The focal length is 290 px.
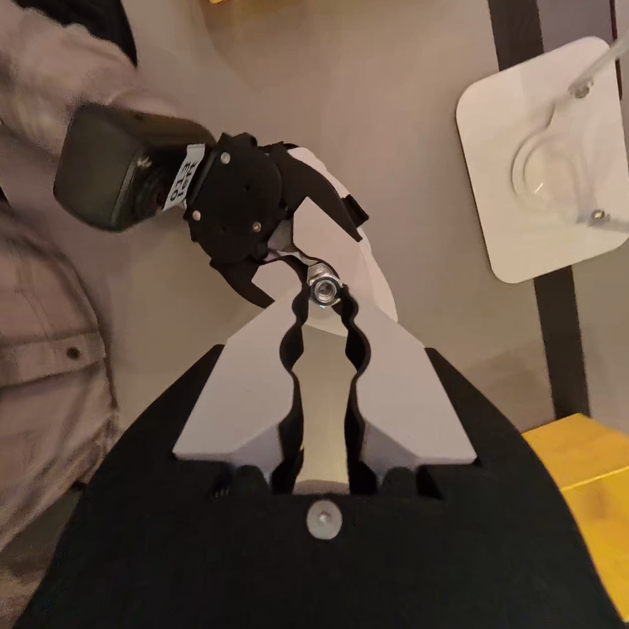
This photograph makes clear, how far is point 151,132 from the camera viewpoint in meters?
0.12

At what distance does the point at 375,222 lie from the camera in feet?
1.14

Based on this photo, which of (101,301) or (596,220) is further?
(101,301)

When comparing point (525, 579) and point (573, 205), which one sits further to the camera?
point (573, 205)

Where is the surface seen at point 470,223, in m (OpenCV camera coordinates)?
(0.187, -0.107, 0.344)

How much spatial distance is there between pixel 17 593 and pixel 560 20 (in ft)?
8.19

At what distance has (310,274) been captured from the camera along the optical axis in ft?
0.59

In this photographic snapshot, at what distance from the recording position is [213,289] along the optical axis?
373 mm

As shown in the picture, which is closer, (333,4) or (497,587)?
(497,587)

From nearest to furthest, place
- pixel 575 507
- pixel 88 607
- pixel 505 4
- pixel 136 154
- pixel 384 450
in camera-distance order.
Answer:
pixel 88 607 → pixel 384 450 → pixel 136 154 → pixel 505 4 → pixel 575 507

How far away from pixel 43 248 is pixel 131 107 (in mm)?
189

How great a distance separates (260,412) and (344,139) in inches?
13.50

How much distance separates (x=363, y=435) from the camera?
2.75 inches

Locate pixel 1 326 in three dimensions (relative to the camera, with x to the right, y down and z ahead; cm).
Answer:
(-26.2, 1.1, 25.5)

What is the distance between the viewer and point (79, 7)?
297 millimetres

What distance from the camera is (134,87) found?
26.0cm

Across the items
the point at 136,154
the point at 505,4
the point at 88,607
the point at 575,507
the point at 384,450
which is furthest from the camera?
the point at 575,507

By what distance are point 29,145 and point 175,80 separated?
0.18 metres

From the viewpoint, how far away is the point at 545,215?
1.097 ft

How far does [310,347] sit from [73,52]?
0.35 meters

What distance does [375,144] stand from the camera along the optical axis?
1.085ft

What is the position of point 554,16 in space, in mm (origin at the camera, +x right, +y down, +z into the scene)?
(248, -306, 298)

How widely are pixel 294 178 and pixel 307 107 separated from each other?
0.22 meters
